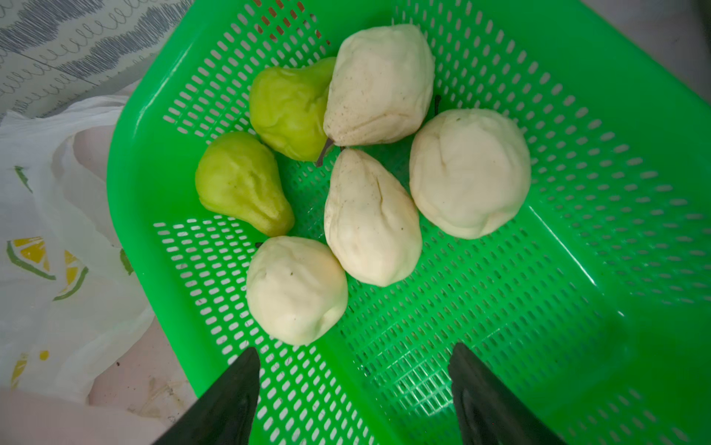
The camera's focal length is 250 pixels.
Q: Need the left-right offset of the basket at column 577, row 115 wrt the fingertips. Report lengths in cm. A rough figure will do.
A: Right 11cm
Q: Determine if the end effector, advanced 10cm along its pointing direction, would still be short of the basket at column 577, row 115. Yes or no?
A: No
